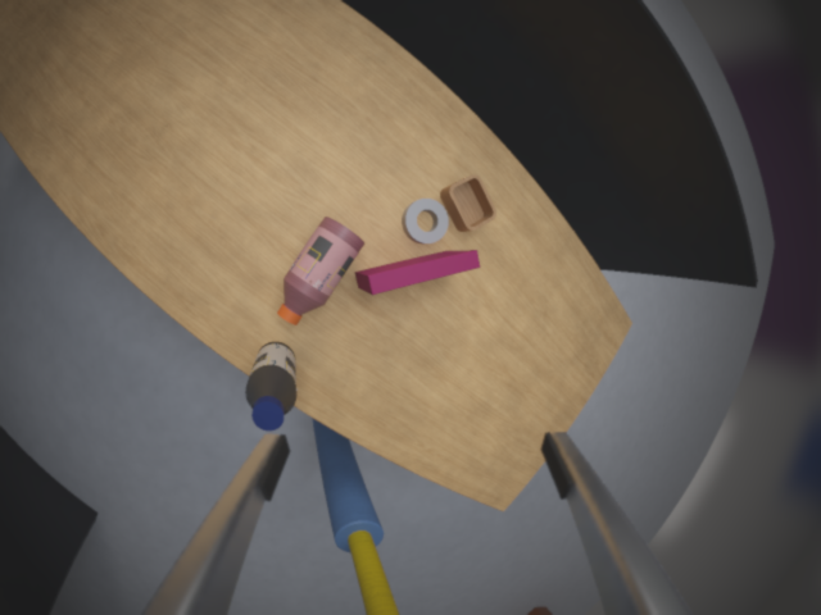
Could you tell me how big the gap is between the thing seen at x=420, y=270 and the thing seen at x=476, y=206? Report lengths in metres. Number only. 0.04
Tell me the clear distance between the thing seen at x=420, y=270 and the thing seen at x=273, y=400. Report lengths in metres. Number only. 0.12
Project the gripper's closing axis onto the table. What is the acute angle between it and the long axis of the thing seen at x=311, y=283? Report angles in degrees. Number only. 54
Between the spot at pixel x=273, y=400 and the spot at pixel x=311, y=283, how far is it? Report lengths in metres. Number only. 0.15
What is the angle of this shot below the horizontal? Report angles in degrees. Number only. 69
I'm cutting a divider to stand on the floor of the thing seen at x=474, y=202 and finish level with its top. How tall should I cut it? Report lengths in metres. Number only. 0.03
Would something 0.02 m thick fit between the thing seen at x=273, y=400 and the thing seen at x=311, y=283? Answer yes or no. yes
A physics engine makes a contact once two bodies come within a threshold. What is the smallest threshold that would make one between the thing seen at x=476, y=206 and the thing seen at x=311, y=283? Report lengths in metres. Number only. 0.14
